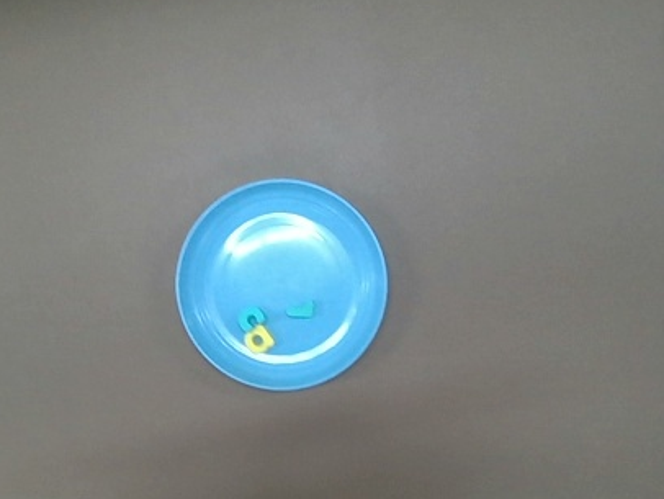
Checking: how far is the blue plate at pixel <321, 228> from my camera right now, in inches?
24.1 in.

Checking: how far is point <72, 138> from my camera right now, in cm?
60.7 cm.

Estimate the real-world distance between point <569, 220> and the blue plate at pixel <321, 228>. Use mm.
238 mm.

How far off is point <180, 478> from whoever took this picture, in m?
0.604 m.

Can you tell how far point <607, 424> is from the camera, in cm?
62.6 cm.

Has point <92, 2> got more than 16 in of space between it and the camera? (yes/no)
Yes.

